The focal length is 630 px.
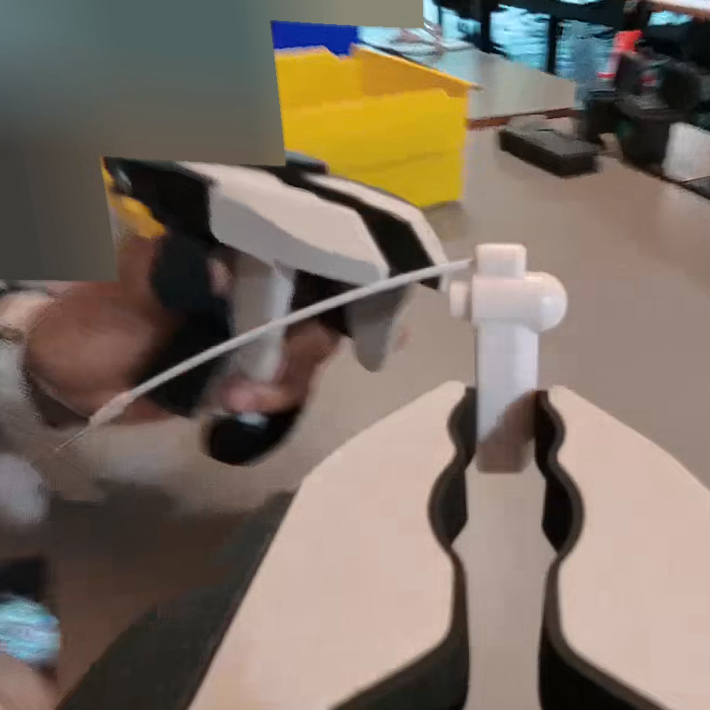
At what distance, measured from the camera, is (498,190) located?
2.120 feet

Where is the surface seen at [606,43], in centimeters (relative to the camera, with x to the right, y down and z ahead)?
(154.1, -187.1, 375.4)

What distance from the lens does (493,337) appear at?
0.412 feet

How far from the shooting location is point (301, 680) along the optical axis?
6.8 cm

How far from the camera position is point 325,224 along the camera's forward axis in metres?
0.177

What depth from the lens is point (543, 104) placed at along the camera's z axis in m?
0.906

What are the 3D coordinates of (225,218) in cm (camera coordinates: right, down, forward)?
(-3.2, -3.6, 19.1)

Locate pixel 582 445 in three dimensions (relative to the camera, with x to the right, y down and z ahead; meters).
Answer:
(0.040, 0.015, 0.101)

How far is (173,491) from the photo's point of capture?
1.092 ft

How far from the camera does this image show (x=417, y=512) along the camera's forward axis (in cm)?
9.1

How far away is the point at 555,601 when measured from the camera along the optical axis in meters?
0.072

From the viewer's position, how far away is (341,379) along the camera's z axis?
0.394 metres
